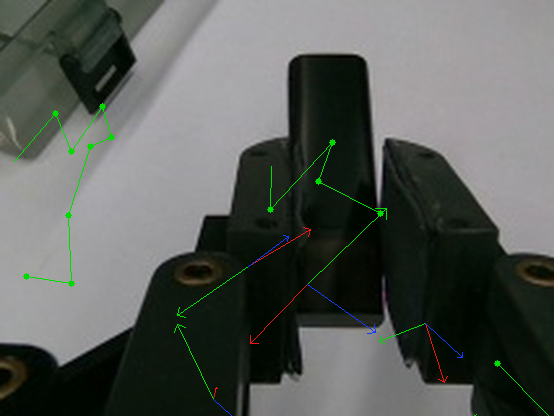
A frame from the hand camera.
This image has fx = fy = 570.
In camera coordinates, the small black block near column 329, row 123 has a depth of 10 cm.
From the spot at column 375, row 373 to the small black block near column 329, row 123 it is 7 cm.
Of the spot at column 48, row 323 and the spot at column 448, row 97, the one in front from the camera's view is the spot at column 48, row 323.
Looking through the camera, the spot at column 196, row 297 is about 7 cm away.
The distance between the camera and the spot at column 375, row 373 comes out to 15 cm.
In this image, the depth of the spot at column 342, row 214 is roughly 10 cm.
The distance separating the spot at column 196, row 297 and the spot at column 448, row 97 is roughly 15 cm.
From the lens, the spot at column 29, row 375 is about 6 cm away.
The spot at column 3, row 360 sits 6 cm from the camera.
